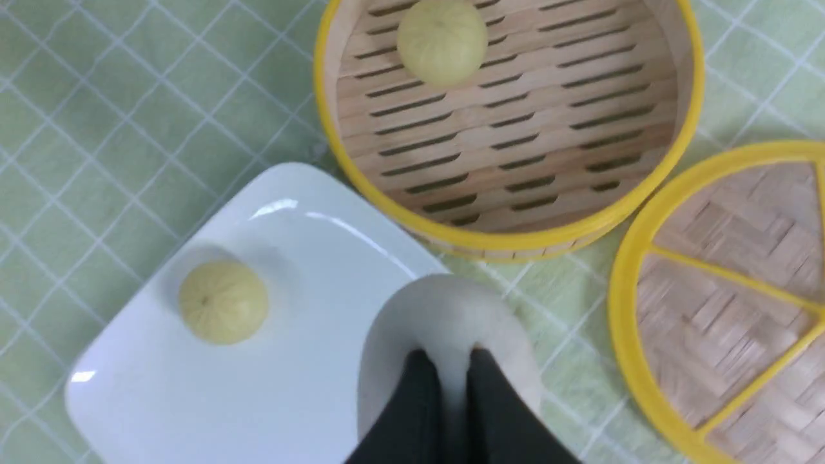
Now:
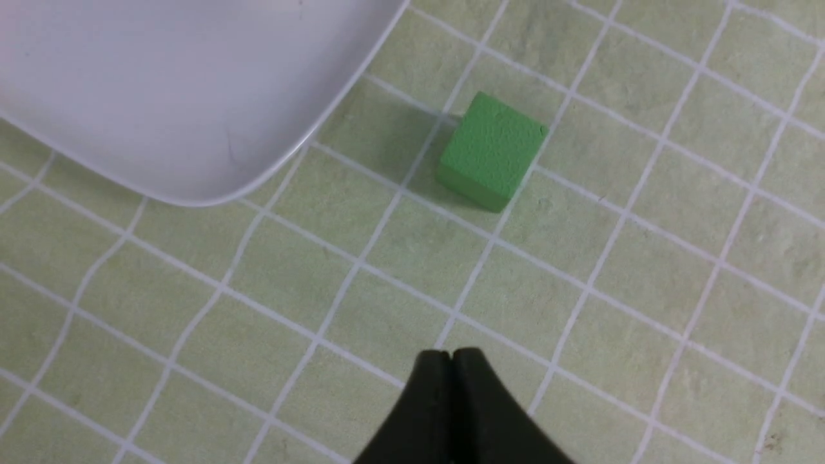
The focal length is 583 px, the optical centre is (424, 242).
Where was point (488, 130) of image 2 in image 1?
out of view
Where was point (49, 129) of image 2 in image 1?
out of view
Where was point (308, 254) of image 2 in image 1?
out of view
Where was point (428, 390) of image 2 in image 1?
on the gripper
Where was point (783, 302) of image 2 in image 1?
out of view
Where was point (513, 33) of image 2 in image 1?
out of view
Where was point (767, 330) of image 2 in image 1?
out of view
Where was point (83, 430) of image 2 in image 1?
out of view
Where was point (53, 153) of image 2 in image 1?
out of view
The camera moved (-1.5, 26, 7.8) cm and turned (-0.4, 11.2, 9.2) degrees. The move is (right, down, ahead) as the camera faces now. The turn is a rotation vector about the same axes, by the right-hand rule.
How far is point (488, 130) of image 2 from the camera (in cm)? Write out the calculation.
Match in image 1: out of view, so can't triangulate
Depth ≈ 24.2 cm
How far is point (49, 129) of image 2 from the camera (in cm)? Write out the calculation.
Match in image 1: out of view, so can't triangulate
Depth ≈ 25.9 cm
